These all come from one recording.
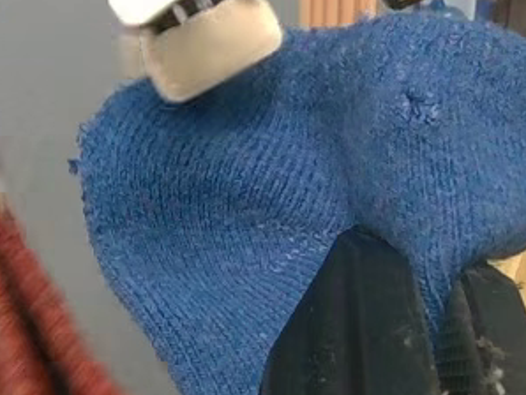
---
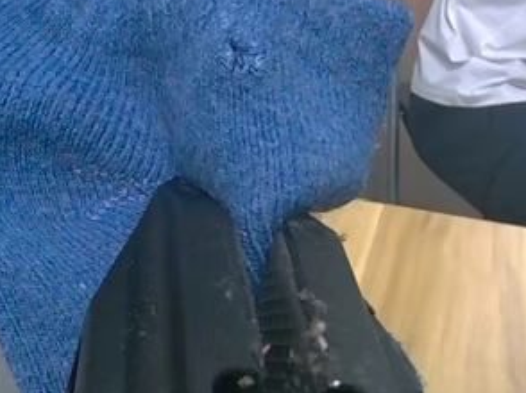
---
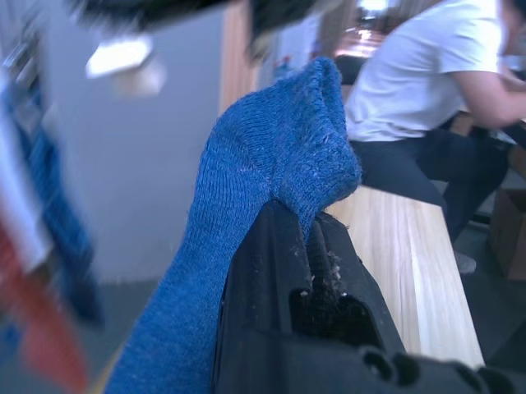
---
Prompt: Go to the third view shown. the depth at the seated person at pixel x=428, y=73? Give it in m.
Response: 0.847m

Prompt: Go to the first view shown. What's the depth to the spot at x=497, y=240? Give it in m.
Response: 0.084m

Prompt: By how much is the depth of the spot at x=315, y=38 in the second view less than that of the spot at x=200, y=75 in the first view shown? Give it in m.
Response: 0.023m

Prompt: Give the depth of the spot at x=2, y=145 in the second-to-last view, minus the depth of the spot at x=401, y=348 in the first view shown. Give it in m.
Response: 0.035m

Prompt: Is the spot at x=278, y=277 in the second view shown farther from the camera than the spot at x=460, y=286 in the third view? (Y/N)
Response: N

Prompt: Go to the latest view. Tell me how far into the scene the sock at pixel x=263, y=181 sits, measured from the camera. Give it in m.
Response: 0.103m

